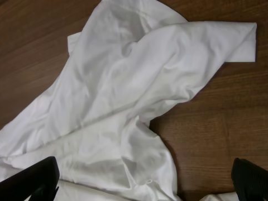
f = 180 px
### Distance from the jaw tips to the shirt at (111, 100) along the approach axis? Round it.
Approx. 7 inches.

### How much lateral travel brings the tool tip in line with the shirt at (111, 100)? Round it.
Estimate: 2 inches left.

